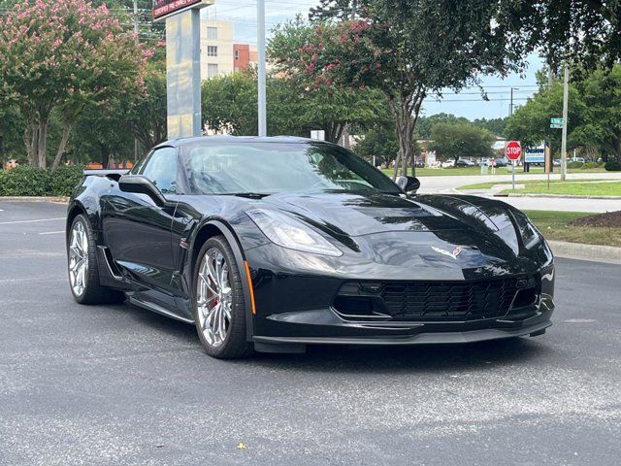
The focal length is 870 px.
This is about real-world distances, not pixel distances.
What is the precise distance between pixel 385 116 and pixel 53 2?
21.2m

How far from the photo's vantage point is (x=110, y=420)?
13.1 ft

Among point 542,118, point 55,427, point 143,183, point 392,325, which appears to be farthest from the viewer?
point 542,118

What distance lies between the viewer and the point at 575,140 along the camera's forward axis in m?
66.4

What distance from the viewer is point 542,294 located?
5.21 metres

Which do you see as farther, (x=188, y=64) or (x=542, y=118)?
(x=542, y=118)

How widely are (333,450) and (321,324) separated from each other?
48.8 inches

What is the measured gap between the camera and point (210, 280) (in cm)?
532

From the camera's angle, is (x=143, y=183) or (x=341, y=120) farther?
(x=341, y=120)

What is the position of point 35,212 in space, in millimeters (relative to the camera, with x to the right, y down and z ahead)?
(-7122, -540, 22469)

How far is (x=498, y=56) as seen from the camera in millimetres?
14367

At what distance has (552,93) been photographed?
6650cm

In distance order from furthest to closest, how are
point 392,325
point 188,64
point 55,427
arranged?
point 188,64, point 392,325, point 55,427

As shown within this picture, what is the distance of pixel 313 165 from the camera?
6250mm

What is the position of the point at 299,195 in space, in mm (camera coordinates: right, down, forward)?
(-71, -238, 5539)

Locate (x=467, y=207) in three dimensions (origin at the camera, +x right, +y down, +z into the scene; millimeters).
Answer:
(1037, -170, 5742)

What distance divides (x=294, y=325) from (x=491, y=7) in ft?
30.5

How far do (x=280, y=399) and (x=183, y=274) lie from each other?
5.10 feet

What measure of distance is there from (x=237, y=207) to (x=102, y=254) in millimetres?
2147

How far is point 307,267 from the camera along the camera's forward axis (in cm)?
473

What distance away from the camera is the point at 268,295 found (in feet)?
15.8

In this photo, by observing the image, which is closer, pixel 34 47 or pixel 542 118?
pixel 34 47

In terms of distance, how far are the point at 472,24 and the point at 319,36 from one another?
1577 cm
